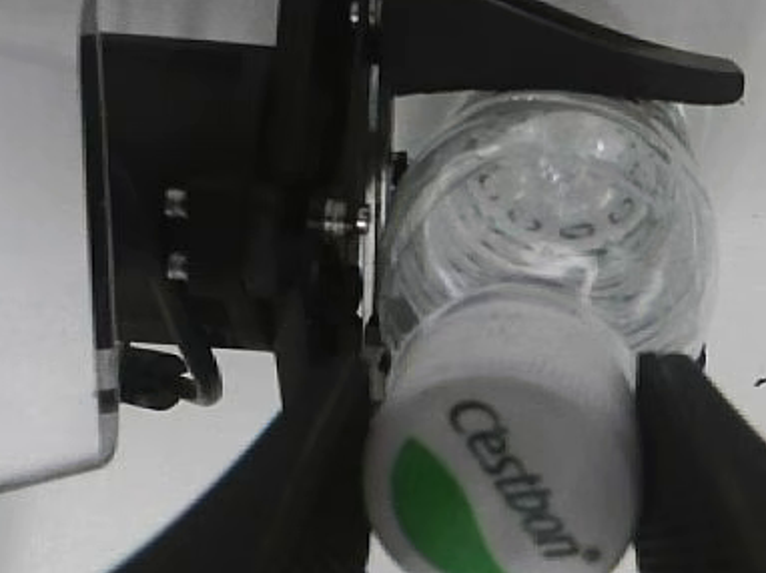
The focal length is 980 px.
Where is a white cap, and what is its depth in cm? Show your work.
Position in the image: (504, 445)
Edge pixels: (367, 448), (638, 448)
Apparent span = 638 - 367 = 271 px
Actual span ≈ 2.9 cm
Distance from the camera = focal length * actual span / apparent span = 980 * 2.9 / 271 = 10.5 cm
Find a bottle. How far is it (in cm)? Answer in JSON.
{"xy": [548, 255], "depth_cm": 16.4}
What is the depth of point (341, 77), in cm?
19.2
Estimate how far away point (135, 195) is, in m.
0.17
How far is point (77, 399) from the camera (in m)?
0.13
